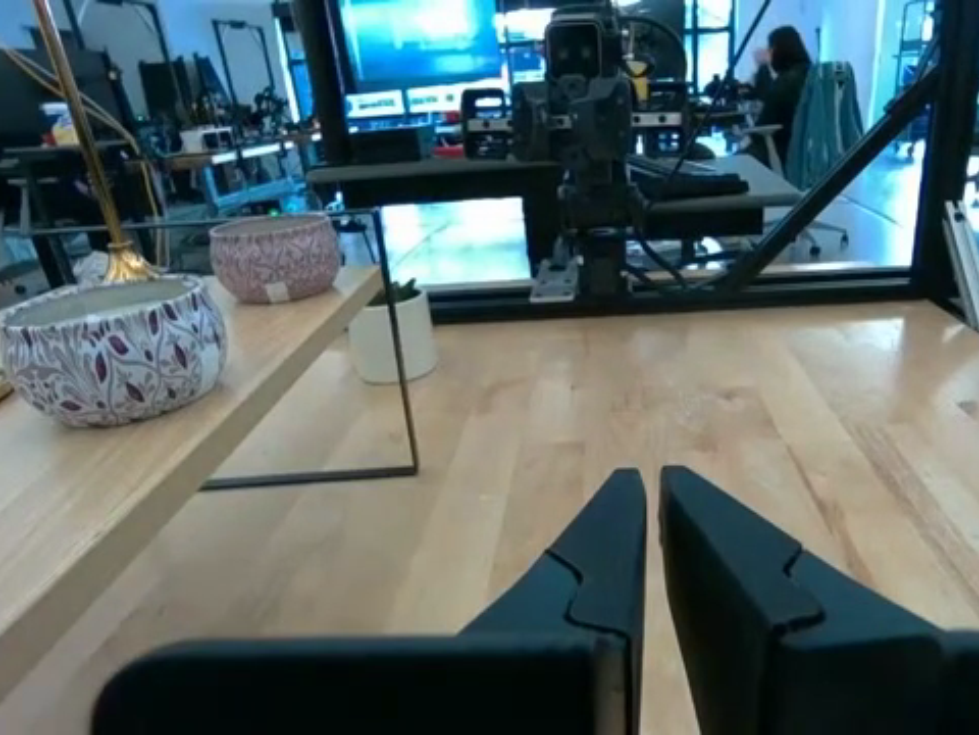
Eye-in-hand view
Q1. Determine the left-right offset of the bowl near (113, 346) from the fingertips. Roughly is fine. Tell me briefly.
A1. Looks like 0.15 m to the left.

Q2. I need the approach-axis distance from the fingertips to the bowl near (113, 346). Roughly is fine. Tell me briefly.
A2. 0.09 m more.

